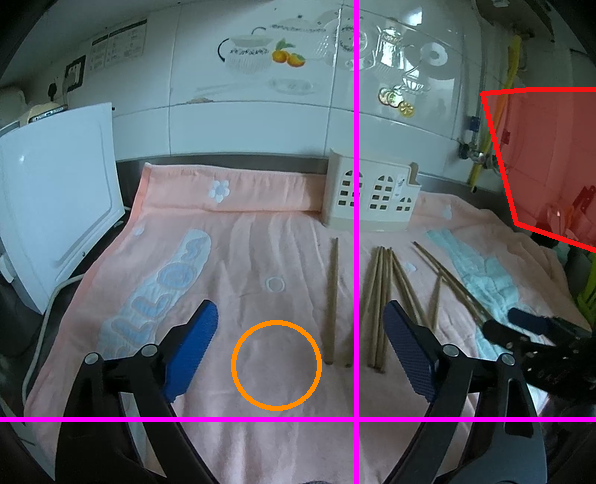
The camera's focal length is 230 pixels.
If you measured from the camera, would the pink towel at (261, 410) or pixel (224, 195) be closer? pink towel at (261, 410)
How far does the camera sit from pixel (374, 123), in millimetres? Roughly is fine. 427
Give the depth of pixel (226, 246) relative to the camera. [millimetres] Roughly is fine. 350
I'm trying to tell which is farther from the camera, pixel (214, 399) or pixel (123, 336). pixel (123, 336)
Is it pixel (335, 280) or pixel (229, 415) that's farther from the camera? pixel (335, 280)
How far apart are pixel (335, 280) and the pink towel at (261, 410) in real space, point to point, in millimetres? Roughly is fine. 194
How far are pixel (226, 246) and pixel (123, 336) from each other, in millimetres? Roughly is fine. 209
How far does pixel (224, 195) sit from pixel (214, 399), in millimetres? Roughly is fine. 369
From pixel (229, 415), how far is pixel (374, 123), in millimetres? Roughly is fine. 535
